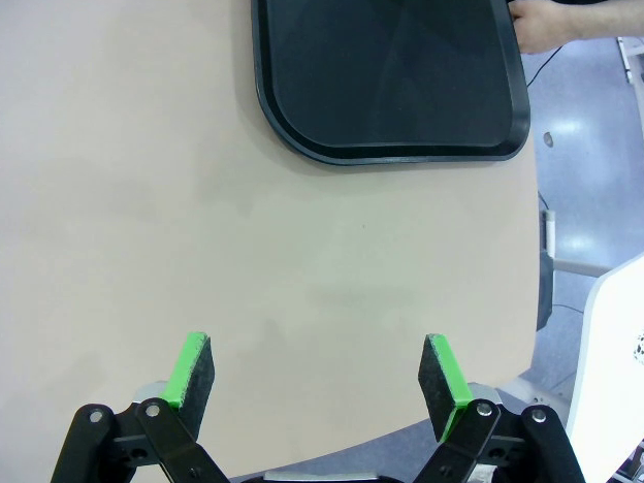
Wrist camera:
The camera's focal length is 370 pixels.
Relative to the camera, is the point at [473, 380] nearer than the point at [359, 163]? no
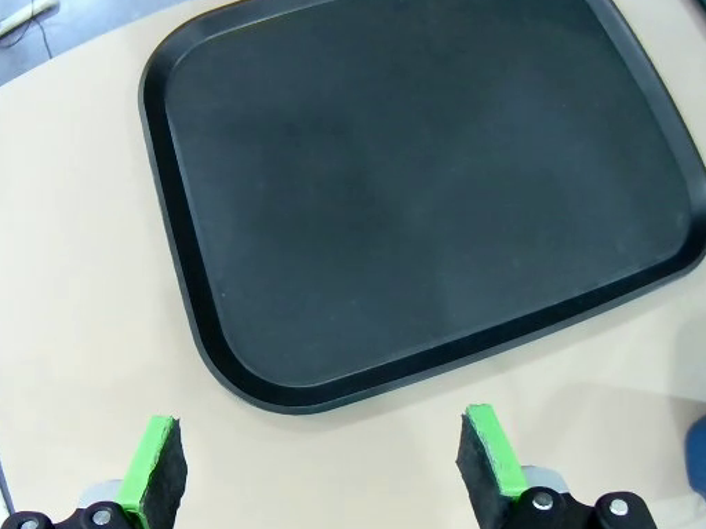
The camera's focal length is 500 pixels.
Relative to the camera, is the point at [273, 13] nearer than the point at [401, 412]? no
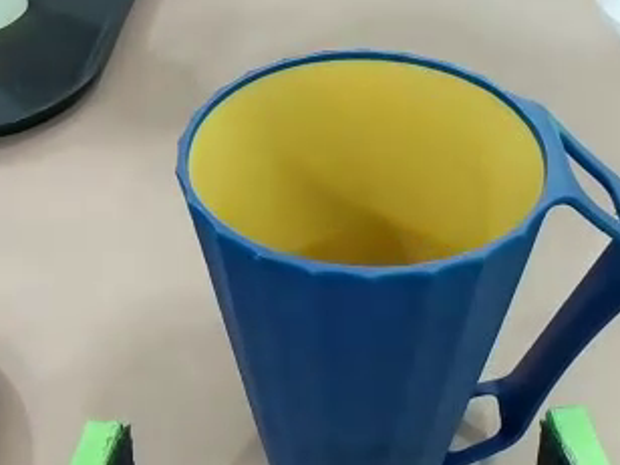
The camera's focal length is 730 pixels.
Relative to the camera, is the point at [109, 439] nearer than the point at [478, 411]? yes
